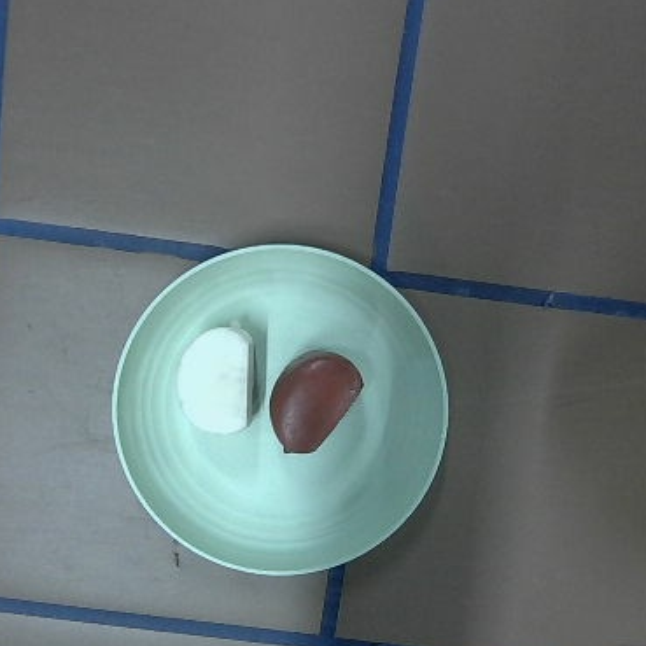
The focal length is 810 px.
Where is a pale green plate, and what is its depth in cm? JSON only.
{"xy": [256, 506], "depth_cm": 51.3}
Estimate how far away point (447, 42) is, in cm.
48.2
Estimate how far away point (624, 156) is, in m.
0.492
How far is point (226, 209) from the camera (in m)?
0.495
